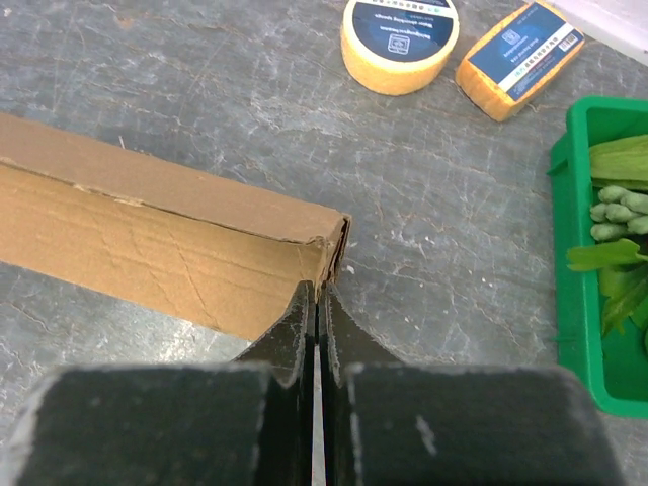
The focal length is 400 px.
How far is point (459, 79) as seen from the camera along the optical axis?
1.265ft

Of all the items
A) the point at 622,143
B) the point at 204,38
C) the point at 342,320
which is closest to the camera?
the point at 342,320

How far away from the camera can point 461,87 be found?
394mm

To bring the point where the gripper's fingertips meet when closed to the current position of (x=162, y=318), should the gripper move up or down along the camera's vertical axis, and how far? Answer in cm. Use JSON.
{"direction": "down", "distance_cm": 4.6}

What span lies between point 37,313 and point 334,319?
34.2 centimetres

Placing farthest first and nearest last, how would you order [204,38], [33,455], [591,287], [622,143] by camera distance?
[204,38] > [622,143] > [591,287] > [33,455]

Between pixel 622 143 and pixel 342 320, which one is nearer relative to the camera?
pixel 342 320

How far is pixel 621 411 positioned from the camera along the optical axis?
10.35 inches

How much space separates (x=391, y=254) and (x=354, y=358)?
27.7cm

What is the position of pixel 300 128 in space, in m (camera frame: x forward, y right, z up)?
(0.383, -0.021, 0.112)

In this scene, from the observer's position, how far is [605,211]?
0.28m

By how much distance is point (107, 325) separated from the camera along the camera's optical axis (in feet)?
1.10

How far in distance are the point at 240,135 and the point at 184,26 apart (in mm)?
143

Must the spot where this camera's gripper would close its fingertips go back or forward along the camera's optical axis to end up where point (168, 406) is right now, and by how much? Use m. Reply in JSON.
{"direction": "back", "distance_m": 0.118}

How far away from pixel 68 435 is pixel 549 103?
18.23 inches

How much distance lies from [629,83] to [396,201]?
0.28 meters

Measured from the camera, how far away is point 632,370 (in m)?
0.33

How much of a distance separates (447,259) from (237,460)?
342 mm

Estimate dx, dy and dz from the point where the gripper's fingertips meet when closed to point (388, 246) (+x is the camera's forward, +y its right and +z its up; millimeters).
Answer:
(205, 61, 16)

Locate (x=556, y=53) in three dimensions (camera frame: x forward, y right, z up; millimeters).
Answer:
(365, 218, 178)

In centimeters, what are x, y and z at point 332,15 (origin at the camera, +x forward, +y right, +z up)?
(41.6, 1.1, 24.1)

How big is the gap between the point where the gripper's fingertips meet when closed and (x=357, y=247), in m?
0.21

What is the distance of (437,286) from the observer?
1.133 ft

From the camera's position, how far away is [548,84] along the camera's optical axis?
0.40 metres

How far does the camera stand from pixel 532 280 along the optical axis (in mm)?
347

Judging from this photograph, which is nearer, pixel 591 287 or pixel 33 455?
pixel 33 455
